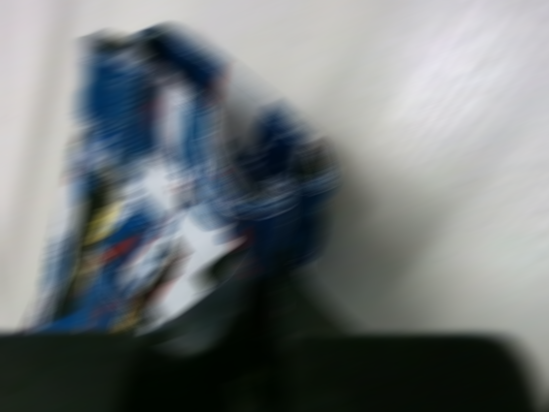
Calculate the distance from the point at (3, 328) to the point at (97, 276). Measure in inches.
12.1 inches.
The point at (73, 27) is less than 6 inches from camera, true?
No.
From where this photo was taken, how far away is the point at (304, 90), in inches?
7.1 inches.
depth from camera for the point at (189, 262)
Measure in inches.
7.2 inches.
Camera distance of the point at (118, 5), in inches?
10.3 inches.
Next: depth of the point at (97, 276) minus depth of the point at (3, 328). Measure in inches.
-8.5 inches.
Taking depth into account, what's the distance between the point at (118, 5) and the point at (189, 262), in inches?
7.3 inches.
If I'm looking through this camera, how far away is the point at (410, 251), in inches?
6.1 inches.
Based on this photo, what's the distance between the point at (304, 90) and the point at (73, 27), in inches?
8.5 inches.
